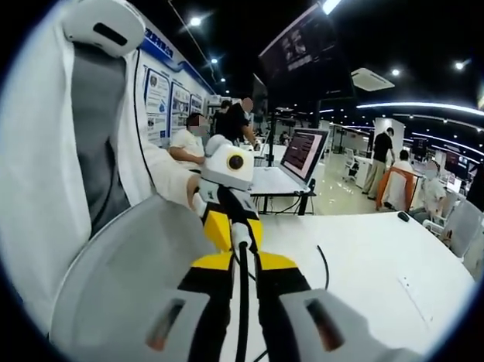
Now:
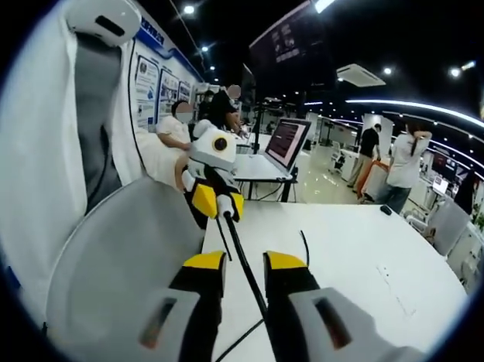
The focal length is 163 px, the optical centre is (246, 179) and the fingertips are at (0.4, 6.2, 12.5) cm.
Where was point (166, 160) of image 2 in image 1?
[178, 179]
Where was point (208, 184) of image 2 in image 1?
[221, 210]
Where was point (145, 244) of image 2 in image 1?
[156, 267]
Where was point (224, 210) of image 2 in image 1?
[240, 240]
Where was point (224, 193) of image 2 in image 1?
[239, 221]
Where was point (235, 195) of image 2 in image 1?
[253, 221]
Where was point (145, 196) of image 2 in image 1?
[155, 216]
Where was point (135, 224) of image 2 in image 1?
[146, 247]
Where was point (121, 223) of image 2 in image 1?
[129, 246]
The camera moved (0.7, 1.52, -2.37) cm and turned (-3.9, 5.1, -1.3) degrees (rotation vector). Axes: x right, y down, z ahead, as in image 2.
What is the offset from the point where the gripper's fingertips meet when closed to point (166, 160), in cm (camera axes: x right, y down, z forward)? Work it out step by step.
Match in image 1: (178, 179)
Lens distortion: small
Without the rotation = (178, 179) rotated by (3.9, -5.1, 1.3) degrees = (160, 166)
Shift in x = 160 − 166 = -6 px, too small to triangulate
Depth by eye ≈ 30.7 cm
Right of the camera ≈ -16.5 cm
Down from the camera ≈ -4.0 cm
Offset = (right, down, depth) − fingertips = (-16.5, -4.0, 30.7) − (0.4, 6.2, 12.5) = (-16.9, -10.2, 18.2) cm
If I closed now, would that point be between the fingertips? no
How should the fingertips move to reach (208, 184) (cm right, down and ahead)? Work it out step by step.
Match in image 1: (221, 210)
Lens distortion: small
Without the rotation = (221, 210) rotated by (3.9, -5.1, 1.3) degrees = (206, 198)
Shift in y = 198 − 184 = 14 px
Pixels from centre = 198 − 179 = 19 px
Depth = (focal length × move down − pixels from centre × move ahead) ÷ shift = (163 × 1.52 − 19 × (-2.37)) ÷ 14 = (247.76 − (-45.03)) ÷ 14 = 292.79 ÷ 14 = 20.9 cm
Right of the camera = (x − centre x) × depth ÷ focal length = (208 − 246) × 20.9 ÷ 163 = -4.9 cm
Down from the camera = (y − centre y) × depth ÷ focal length = (184 − 179) × 20.9 ÷ 163 = 0.6 cm
Offset = (right, down, depth) − fingertips = (-4.9, 0.6, 20.9) − (0.4, 6.2, 12.5) = (-5.3, -5.6, 8.4) cm
If I closed now, would that point be between the fingertips? no
